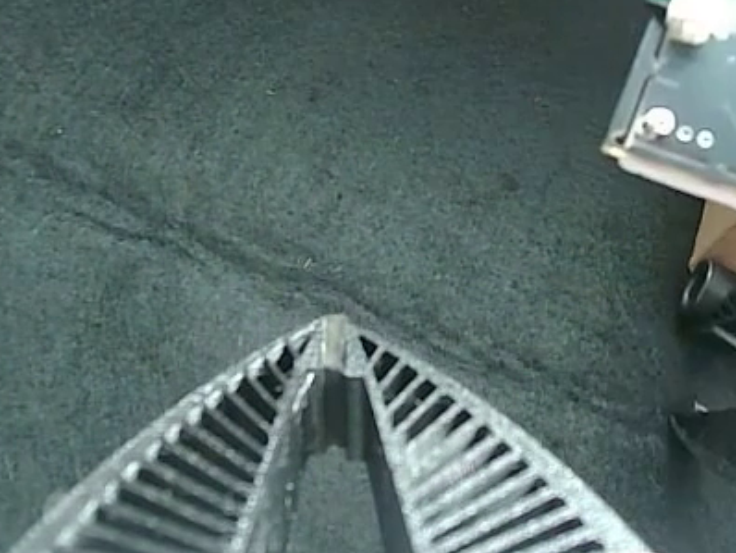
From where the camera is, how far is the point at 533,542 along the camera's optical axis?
0.087 meters

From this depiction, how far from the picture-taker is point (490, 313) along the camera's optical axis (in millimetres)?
209

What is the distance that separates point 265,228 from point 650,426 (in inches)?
4.18

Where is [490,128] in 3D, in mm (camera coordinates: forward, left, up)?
(239, -36, 43)

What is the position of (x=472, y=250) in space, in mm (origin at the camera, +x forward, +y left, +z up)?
(217, -27, 7)

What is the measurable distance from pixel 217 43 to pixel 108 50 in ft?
0.094

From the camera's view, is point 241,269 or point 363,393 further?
point 241,269

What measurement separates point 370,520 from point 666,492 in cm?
7.1

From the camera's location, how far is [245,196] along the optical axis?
0.212 meters

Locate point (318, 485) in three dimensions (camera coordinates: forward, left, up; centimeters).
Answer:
(18.0, 1.0, -4.4)

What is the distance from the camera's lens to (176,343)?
190 mm

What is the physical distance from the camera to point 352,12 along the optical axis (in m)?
0.251

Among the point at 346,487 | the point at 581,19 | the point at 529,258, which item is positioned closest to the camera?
the point at 346,487

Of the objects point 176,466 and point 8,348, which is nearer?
point 176,466

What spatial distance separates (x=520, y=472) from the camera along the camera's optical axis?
9.6 cm

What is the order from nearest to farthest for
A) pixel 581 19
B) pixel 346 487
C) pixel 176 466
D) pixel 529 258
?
pixel 176 466 < pixel 346 487 < pixel 529 258 < pixel 581 19

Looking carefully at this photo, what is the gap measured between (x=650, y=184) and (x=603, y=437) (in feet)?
0.273

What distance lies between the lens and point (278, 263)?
204mm

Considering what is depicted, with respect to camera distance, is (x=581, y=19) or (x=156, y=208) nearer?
(x=156, y=208)

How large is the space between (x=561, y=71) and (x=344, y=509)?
153 millimetres

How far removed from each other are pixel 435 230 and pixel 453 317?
25 mm

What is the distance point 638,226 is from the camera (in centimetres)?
23.2

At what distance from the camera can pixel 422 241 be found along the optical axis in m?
0.216
